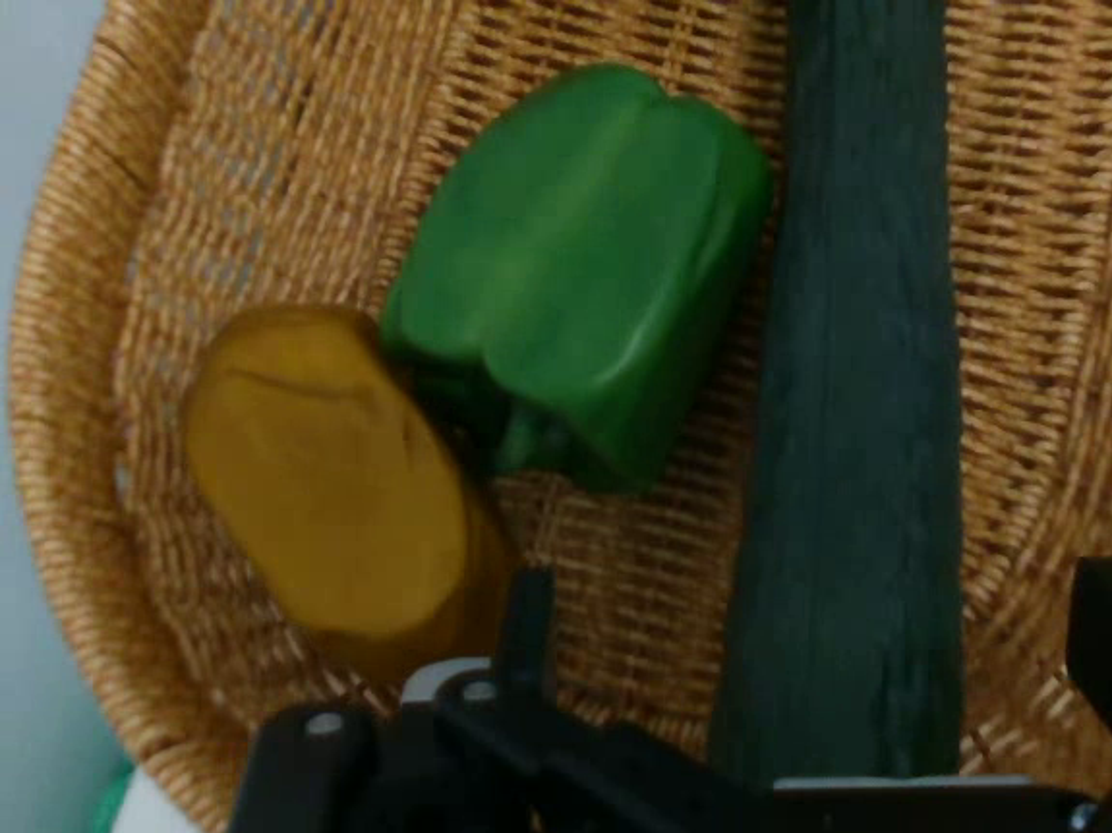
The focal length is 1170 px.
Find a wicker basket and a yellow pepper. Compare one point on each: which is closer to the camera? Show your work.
Wicker basket: at (1083, 290), depth ≈ 27.6 cm
Yellow pepper: at (341, 484), depth ≈ 22.6 cm
Compare the depths: 22.6 < 27.6
Answer: yellow pepper
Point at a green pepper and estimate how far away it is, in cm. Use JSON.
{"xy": [579, 269], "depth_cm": 22.7}
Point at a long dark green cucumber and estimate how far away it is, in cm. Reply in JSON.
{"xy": [851, 447], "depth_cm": 20.0}
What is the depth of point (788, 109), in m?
0.243
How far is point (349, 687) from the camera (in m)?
0.259
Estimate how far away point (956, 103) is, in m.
0.291
